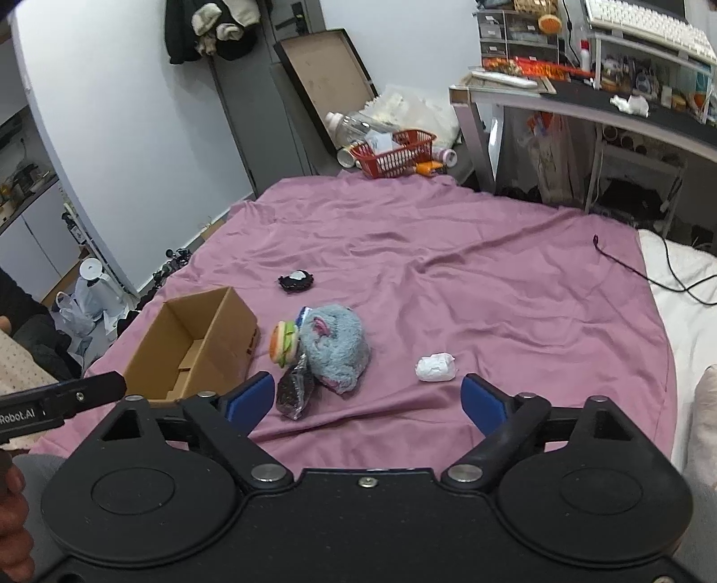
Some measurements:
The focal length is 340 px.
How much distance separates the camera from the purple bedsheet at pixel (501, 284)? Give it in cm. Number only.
47

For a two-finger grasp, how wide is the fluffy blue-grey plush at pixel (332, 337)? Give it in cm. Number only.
7

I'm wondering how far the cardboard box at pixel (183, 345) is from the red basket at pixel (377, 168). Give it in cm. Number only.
59

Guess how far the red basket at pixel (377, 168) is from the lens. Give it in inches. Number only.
31

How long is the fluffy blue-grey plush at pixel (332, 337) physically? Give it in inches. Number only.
4

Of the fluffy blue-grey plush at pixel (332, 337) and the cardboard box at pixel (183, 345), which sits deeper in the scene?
cardboard box

